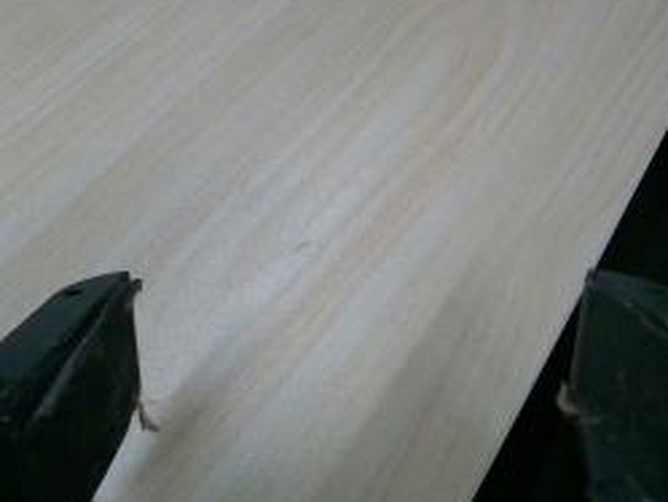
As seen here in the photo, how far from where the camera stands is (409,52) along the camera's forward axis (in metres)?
0.168

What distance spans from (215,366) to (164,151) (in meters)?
0.058

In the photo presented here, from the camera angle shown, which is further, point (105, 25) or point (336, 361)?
point (105, 25)

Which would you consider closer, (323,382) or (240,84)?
(323,382)

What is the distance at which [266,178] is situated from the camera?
0.144m

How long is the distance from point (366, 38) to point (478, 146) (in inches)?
1.84

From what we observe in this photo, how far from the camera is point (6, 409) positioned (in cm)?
5.8

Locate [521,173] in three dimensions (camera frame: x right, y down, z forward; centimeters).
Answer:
(4.8, -2.0, 15.1)

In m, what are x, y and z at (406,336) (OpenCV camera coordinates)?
(0.016, 0.019, 0.128)

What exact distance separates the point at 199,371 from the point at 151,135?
6.4 centimetres

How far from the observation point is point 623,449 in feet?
0.276

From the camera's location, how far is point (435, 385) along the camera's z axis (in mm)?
123

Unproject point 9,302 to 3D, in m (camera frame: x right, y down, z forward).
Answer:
(-0.071, 0.011, 0.125)

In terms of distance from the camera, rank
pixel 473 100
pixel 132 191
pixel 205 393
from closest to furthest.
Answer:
pixel 205 393, pixel 132 191, pixel 473 100

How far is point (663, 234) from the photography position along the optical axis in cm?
15.0

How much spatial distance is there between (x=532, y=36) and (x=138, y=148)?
11.8 centimetres

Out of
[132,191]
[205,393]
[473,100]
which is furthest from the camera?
[473,100]

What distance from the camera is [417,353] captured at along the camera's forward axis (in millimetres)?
126

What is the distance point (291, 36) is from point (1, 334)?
109mm

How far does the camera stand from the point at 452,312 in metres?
0.131

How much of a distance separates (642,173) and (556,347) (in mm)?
56

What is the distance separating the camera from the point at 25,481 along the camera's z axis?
6.0cm
